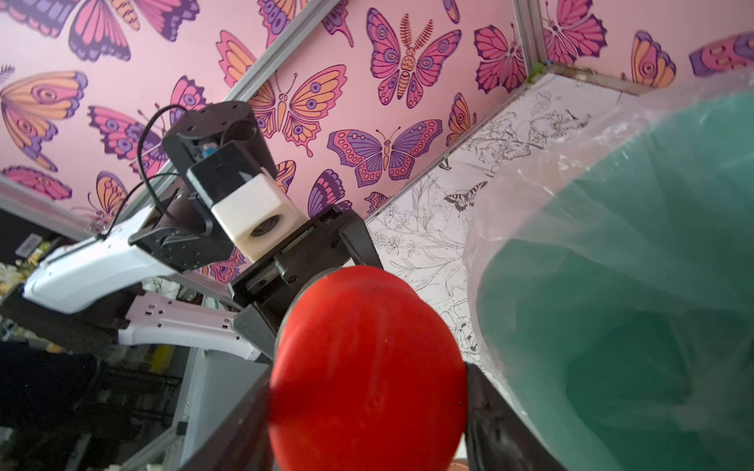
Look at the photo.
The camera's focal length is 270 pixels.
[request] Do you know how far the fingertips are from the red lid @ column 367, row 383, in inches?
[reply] It's 0.6 inches.
